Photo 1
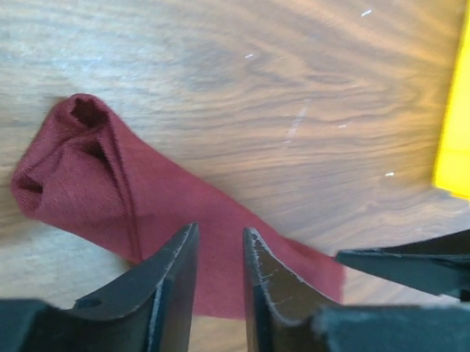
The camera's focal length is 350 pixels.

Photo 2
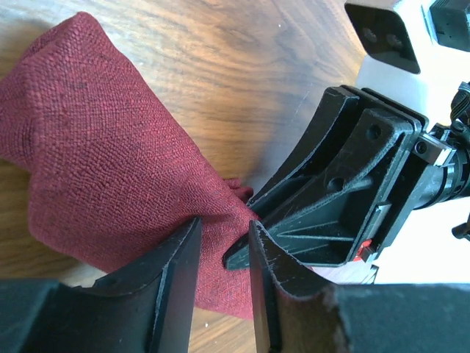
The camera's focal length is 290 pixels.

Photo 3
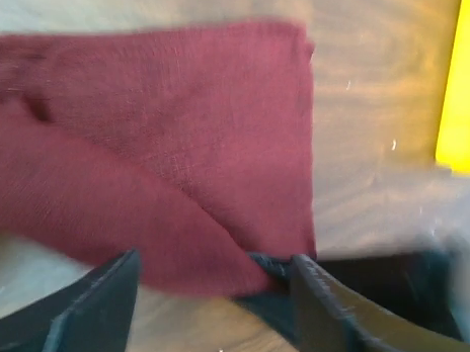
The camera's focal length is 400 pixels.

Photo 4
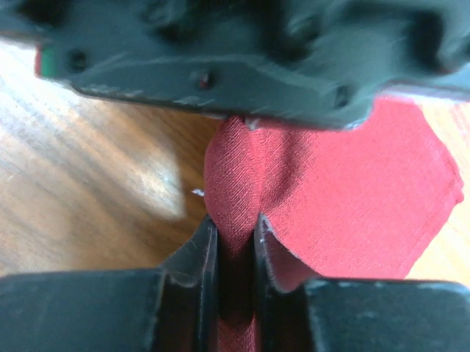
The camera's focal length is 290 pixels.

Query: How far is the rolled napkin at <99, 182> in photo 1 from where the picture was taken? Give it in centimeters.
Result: That's 16.9 centimeters.
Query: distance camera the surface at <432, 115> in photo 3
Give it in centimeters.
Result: Close to 43.7 centimeters.
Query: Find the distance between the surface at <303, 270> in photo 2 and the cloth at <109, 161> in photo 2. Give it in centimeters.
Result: The distance is about 7.3 centimeters.
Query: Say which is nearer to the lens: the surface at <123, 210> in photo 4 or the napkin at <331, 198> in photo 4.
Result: It looks like the surface at <123, 210> in photo 4 is nearer.
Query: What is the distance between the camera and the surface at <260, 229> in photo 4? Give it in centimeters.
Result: 11.3 centimeters from the camera.
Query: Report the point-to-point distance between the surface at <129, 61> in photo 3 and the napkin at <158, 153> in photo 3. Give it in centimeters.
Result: Looks like 4.6 centimeters.
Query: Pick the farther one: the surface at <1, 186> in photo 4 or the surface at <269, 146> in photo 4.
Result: That's the surface at <269, 146> in photo 4.
